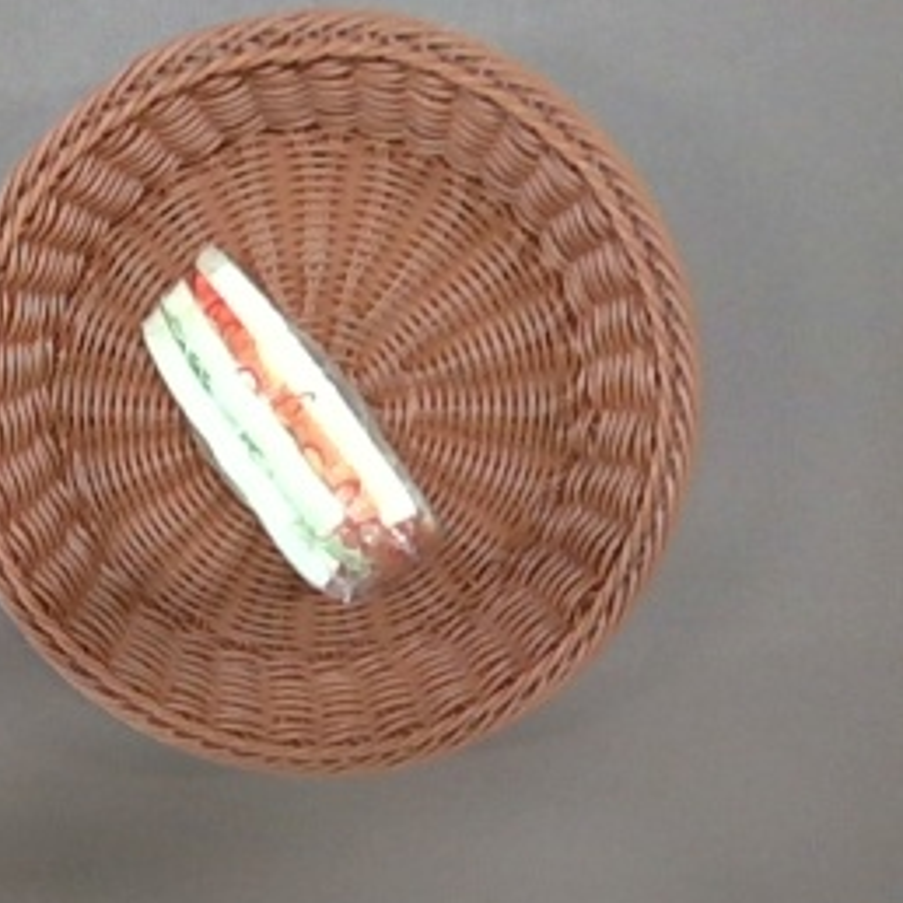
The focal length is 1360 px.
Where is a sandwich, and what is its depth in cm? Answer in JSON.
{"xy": [285, 425], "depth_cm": 49.4}
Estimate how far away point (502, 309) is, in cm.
55.7
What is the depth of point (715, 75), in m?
0.545
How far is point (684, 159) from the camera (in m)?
0.554
